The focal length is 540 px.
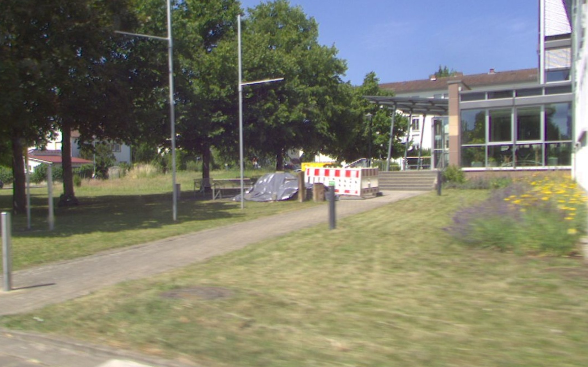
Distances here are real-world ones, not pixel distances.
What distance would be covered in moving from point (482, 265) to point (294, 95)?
27.4m

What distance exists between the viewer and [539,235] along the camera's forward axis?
714 centimetres

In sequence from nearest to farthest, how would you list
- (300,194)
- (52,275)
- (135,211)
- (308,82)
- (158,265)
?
1. (52,275)
2. (158,265)
3. (135,211)
4. (300,194)
5. (308,82)

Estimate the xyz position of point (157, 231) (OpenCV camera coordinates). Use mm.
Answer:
(-2935, 1000, 11333)

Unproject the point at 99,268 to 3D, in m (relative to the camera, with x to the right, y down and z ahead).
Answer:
(-2.80, 1.18, 7.48)

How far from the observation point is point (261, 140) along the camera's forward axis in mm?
34381

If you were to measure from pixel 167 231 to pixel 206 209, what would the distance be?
6.35 meters

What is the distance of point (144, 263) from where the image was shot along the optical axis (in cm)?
786

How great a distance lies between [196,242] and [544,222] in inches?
224

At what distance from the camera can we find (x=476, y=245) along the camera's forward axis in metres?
7.88

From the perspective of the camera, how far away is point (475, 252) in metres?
7.62

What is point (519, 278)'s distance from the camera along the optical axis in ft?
19.8

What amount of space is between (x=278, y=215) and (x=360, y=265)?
319 inches

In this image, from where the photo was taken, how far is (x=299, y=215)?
49.1ft

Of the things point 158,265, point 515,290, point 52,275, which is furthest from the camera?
point 158,265

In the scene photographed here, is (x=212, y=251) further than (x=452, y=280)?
Yes

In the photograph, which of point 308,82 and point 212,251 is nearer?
point 212,251

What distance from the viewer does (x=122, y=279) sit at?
6799 mm

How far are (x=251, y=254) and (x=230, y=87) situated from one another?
66.4 ft

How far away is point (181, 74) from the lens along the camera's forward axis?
31.0m

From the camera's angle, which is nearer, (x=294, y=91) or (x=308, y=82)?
(x=294, y=91)

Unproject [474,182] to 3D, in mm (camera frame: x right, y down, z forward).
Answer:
(7683, -58, 24864)

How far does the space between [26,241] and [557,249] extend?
8.64m
